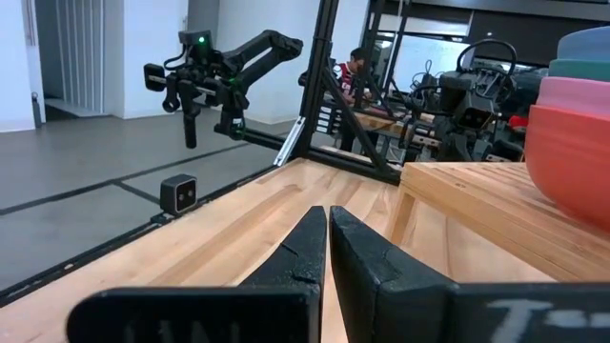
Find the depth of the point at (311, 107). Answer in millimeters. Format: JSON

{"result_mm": 780}

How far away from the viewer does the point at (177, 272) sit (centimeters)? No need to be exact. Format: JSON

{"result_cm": 34}

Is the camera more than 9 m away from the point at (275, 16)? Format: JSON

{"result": false}

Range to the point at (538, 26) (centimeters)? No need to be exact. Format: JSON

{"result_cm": 273}

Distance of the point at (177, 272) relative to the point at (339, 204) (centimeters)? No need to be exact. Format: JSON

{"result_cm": 33}

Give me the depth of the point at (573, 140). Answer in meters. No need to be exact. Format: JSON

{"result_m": 0.19}

